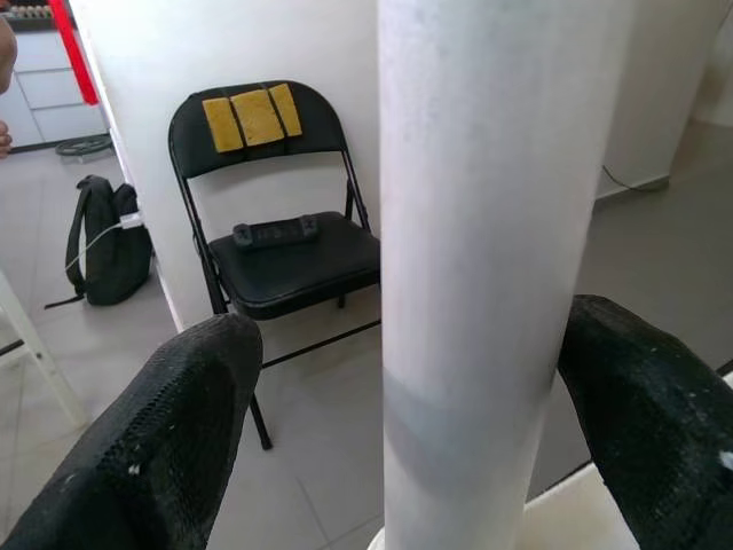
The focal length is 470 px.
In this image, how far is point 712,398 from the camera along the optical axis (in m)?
0.063

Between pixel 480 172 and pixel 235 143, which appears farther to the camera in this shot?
pixel 235 143

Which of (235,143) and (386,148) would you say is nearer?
(386,148)

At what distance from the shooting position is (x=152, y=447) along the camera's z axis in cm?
6.0

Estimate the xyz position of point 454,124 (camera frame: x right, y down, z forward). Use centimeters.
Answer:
(1.1, -2.0, 6.1)

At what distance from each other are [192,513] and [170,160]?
109.4cm

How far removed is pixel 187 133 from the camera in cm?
98.5

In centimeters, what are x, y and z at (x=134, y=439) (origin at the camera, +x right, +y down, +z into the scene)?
(-3.1, 2.2, 6.0)

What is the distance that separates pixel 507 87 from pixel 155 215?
3.780 ft

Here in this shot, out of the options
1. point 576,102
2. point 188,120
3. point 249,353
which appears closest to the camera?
point 576,102

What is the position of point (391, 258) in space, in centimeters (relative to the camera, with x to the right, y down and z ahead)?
(0.4, -0.2, 8.0)

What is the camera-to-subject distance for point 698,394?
64mm

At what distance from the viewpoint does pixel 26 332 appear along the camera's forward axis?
1.009 meters

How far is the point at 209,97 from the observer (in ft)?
3.261

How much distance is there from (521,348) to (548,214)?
23 mm

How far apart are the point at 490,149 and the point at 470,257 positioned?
0.016 m

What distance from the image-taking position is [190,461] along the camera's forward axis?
0.067m

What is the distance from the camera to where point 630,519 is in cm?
7.3

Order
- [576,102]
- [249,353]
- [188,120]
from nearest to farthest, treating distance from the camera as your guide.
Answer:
[576,102]
[249,353]
[188,120]

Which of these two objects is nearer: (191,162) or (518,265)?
(518,265)

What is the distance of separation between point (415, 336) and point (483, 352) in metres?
0.012

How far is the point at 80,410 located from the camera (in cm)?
112.9
